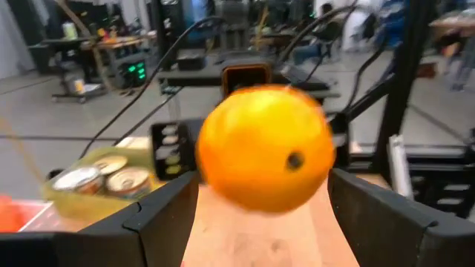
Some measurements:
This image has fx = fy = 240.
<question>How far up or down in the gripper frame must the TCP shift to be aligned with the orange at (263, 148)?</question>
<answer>up 0.019 metres</answer>
